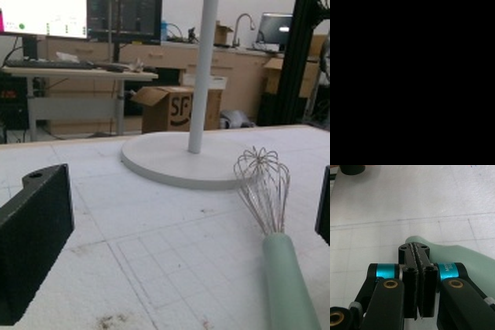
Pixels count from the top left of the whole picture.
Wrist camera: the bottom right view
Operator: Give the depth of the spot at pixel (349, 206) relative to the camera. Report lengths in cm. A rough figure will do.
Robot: 15 centimetres
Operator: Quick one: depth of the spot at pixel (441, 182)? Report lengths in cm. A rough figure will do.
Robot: 17 centimetres
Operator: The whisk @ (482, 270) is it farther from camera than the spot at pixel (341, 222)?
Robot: No
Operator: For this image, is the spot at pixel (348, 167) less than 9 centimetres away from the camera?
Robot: No
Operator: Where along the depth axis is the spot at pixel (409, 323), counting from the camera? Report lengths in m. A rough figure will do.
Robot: 0.09 metres
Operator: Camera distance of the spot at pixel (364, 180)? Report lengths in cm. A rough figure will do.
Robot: 17 centimetres
